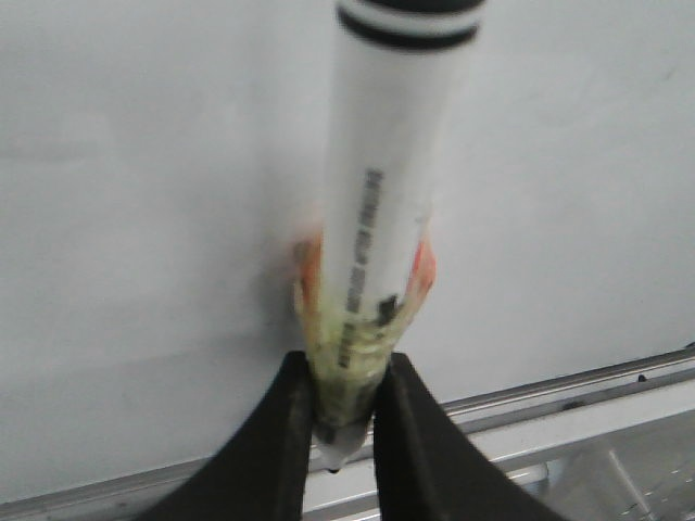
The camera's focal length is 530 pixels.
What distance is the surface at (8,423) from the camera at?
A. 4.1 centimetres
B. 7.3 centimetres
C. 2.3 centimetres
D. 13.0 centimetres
D
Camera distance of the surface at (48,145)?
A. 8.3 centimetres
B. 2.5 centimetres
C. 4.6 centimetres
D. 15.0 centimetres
A
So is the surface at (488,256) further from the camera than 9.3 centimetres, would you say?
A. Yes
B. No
A
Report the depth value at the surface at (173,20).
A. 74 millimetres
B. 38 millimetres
A
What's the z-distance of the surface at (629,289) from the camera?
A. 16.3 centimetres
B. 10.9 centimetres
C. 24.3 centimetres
A
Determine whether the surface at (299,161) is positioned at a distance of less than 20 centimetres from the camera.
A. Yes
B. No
A
